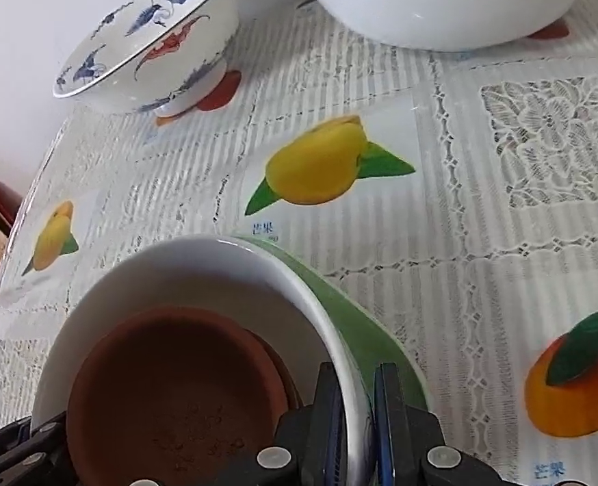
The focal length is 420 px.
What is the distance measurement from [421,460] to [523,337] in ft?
0.303

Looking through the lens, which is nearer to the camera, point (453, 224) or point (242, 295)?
point (242, 295)

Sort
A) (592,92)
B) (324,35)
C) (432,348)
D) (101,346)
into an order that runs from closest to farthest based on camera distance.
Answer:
1. (101,346)
2. (432,348)
3. (592,92)
4. (324,35)

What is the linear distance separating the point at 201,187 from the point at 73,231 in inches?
5.24

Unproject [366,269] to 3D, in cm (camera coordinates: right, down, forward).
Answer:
(3.0, 1.2, 18.4)

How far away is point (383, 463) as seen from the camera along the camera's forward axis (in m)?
0.075

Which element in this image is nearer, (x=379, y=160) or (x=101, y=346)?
(x=101, y=346)

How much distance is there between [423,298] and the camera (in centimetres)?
16.7

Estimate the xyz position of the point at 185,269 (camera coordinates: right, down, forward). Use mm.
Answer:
(-39, 9, 141)

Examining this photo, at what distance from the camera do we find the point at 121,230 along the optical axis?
0.909 ft

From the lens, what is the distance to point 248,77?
314 millimetres

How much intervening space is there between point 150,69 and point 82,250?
0.138 m

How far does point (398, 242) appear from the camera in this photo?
185 millimetres

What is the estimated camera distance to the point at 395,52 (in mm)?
262

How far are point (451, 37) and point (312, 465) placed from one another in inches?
8.70

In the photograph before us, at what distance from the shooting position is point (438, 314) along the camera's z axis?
161mm

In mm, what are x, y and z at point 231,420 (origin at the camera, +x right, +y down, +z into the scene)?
(-22, 54, 120)

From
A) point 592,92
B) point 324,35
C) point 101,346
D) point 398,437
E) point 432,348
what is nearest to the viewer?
point 398,437

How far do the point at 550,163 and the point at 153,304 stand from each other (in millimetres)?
184

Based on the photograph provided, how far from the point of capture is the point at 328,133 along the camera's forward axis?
0.758 feet

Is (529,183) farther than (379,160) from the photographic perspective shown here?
No

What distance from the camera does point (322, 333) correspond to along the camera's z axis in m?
0.097

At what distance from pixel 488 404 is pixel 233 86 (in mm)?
285
